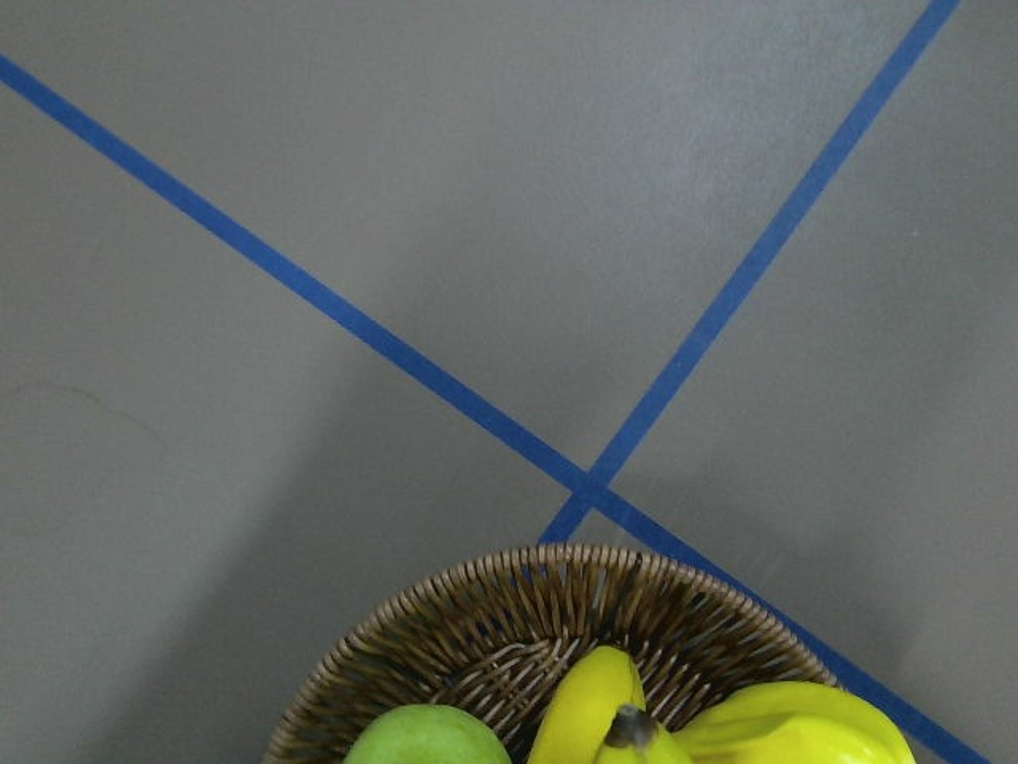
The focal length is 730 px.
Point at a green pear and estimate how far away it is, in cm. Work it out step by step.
Pixel: (419, 732)
Edge pixels: (361, 733), (493, 733)
Span in pixels = 493 - 361 = 132 px
Physical span ≈ 4.8 cm
Depth = focal length * physical span / span in pixels = 730 * 4.8 / 132 = 26.5 cm
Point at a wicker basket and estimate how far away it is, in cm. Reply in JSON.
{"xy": [482, 637], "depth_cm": 29.3}
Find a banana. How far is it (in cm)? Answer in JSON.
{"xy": [602, 680], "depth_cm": 26.2}
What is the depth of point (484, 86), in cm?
32.3
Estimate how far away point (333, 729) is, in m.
0.276
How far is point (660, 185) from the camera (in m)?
0.317
